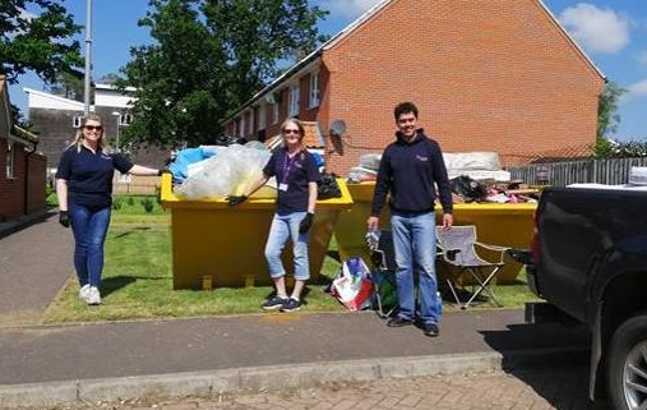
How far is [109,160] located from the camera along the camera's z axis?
25.3 feet

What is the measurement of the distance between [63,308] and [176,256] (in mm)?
1304

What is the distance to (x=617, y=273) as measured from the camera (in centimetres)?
416

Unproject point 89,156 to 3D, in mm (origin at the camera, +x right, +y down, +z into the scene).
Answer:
(-2369, -492, 7547)

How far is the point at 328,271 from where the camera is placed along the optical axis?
9957 millimetres

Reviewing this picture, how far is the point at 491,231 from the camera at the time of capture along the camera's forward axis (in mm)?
8496

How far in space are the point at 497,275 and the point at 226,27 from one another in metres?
39.7

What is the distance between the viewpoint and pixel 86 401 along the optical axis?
4.79 m

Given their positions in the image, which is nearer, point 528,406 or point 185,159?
point 528,406

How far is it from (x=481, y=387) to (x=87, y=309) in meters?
3.91

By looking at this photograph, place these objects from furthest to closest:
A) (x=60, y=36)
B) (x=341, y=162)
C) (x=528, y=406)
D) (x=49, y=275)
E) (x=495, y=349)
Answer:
(x=60, y=36) → (x=341, y=162) → (x=49, y=275) → (x=495, y=349) → (x=528, y=406)

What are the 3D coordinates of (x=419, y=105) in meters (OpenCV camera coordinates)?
(3.47, -3.61, 26.94)

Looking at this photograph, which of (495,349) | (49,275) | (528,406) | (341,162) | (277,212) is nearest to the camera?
(528,406)

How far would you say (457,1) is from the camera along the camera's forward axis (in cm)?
2744

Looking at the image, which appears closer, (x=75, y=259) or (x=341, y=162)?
(x=75, y=259)

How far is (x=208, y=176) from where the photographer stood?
304 inches

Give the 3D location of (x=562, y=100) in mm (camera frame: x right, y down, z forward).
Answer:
(9208, -4039, 28647)

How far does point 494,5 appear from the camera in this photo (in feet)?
91.6

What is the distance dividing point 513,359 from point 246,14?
140ft

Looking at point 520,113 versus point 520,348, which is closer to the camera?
point 520,348

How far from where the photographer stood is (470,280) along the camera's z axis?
862 centimetres

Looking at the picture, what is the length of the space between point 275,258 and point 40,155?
2242 cm

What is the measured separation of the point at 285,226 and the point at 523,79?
22925mm
